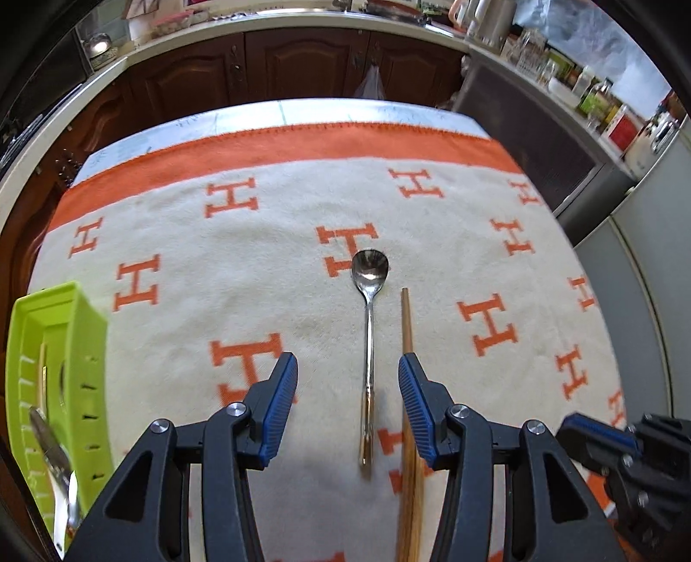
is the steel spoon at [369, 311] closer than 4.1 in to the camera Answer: Nope
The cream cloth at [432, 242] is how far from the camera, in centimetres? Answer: 20.9 cm
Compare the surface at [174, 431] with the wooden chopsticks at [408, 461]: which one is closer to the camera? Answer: The surface at [174, 431]
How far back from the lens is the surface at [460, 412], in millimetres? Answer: 74 mm
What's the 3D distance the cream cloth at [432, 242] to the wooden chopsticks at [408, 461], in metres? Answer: 0.166 m
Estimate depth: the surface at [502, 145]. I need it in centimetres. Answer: 61.9 cm
